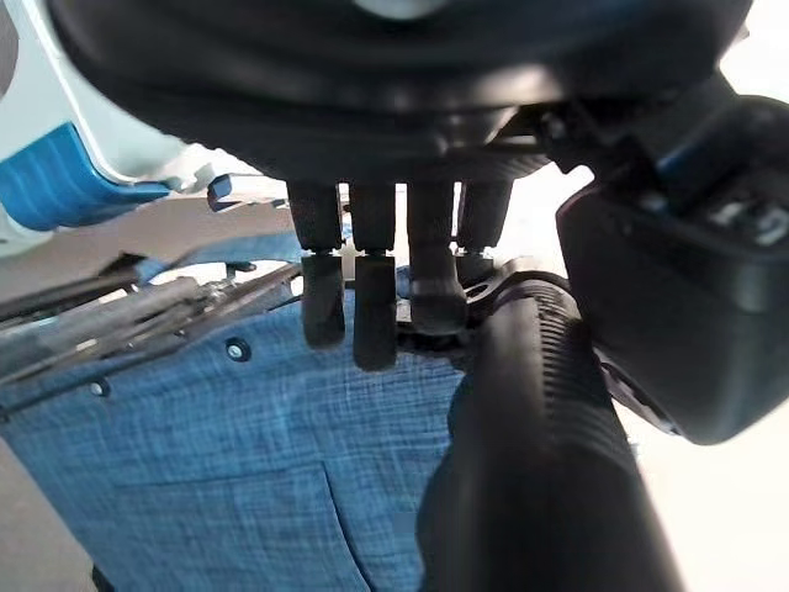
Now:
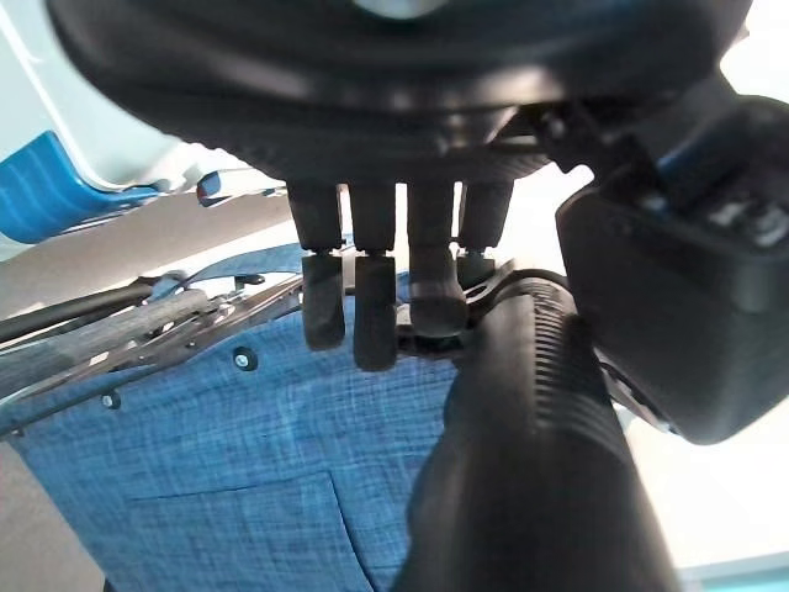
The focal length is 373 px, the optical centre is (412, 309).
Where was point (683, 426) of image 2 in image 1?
on the gripper
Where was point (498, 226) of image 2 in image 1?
on the gripper
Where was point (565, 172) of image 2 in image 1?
on the gripper
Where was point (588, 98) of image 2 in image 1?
on the gripper
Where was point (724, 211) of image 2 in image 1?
on the gripper
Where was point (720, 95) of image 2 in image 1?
on the gripper
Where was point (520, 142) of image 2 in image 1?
on the gripper
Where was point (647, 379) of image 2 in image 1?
on the gripper
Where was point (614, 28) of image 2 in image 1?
on the gripper
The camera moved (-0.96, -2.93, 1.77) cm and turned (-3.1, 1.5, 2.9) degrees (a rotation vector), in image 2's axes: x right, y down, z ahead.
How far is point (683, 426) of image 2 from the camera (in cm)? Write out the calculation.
Same point in image 1: it moves with the camera, so can't triangulate
Depth: about 7.2 cm
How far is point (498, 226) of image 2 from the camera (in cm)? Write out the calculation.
Same point in image 1: it moves with the camera, so can't triangulate
Depth: about 11.9 cm
